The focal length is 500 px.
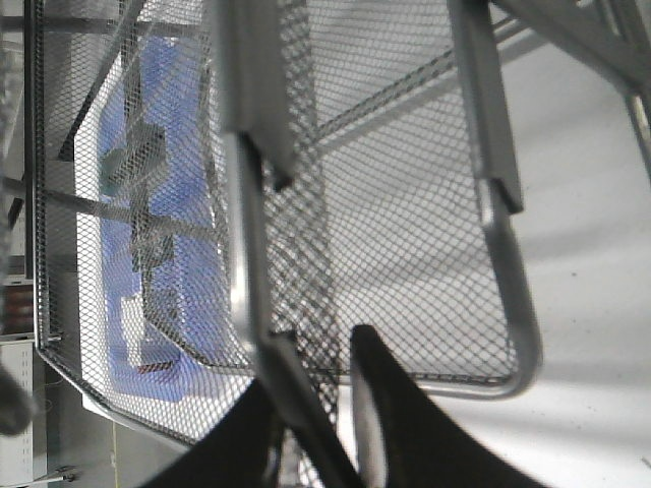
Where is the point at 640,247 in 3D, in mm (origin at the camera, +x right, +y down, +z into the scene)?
(95, 5, 151)

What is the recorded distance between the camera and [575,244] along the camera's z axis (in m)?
0.166

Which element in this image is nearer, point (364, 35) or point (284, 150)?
point (284, 150)

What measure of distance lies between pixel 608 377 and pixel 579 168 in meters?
0.067

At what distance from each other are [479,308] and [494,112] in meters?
0.105

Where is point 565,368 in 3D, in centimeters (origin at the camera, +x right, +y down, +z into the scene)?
(8.1, 4.6, 16.9)

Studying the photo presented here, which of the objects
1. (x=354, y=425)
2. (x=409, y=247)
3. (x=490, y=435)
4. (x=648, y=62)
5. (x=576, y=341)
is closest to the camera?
(x=354, y=425)

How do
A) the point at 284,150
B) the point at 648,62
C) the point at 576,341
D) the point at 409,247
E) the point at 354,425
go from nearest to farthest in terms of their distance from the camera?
the point at 284,150, the point at 354,425, the point at 648,62, the point at 576,341, the point at 409,247

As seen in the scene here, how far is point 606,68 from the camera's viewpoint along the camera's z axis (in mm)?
132

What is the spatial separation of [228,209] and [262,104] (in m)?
0.015

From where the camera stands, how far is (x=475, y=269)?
0.197 m

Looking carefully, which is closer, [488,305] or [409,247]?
[488,305]

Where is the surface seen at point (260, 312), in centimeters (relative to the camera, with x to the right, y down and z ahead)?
(-0.8, 1.1, 6.8)

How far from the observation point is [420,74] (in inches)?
8.27

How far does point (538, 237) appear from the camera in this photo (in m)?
0.177

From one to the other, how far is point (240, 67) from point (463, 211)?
145 millimetres

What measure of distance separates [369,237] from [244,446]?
173mm

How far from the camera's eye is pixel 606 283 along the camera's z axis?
0.159 m

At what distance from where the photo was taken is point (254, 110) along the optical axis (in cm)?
6.8

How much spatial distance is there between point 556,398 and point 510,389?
0.052 metres

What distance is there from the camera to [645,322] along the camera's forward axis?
150 mm

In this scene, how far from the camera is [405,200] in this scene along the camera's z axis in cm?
21.9

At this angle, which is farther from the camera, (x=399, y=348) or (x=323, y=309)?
(x=399, y=348)
